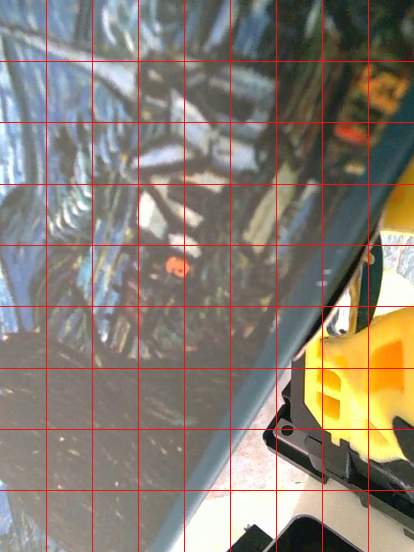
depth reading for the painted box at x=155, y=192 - 65 millimeters
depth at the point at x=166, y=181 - 64 millimeters
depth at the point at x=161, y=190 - 65 millimeters
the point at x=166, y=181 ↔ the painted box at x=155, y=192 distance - 3 millimeters
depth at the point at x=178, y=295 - 69 millimeters
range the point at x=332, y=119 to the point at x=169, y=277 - 37 millimeters
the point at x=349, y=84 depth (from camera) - 52 millimeters
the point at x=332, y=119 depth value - 54 millimeters
